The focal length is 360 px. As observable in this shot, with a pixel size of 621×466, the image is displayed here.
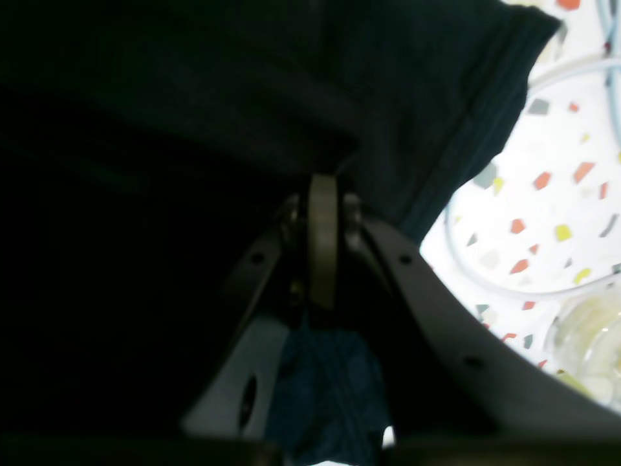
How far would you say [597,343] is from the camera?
0.184 metres

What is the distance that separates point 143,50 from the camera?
11.9 cm

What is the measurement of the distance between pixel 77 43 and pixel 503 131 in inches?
6.47

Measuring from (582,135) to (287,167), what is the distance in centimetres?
14.8

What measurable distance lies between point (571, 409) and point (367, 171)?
4.16 inches

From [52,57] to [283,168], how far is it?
0.081 m

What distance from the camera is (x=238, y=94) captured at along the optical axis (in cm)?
12.6

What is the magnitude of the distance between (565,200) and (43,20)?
23.0 centimetres

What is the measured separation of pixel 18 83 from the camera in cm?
11.8

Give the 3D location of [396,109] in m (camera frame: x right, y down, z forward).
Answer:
(0.034, -0.048, 0.136)

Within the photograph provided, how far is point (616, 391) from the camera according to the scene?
196mm

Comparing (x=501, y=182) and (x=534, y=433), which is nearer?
(x=534, y=433)

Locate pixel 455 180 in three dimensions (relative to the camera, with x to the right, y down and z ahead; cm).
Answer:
(6.1, -2.2, 14.7)

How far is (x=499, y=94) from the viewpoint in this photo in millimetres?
137

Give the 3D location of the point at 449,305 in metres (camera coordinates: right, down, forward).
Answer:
(0.027, 0.014, 0.068)

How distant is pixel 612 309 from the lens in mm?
191

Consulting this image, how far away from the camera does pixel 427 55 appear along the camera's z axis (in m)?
0.130

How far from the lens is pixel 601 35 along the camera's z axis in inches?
6.04

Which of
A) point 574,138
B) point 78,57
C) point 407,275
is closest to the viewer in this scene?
point 407,275

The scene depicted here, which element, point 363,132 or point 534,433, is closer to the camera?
point 534,433

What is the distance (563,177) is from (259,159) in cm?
15.3

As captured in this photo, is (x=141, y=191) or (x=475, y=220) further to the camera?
(x=475, y=220)

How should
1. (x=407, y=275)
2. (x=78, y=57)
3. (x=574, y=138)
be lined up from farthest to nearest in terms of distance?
(x=574, y=138), (x=78, y=57), (x=407, y=275)
